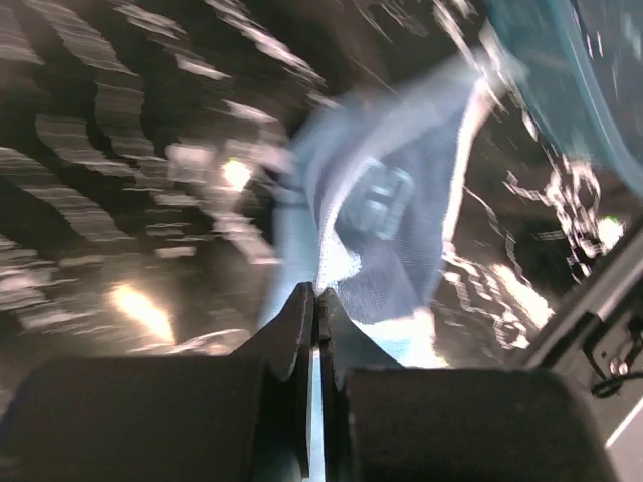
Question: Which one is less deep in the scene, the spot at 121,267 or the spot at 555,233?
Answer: the spot at 121,267

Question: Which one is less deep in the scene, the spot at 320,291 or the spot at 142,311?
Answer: the spot at 320,291

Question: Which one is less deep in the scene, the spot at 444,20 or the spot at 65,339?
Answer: the spot at 65,339

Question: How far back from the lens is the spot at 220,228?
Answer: roughly 22.9 cm

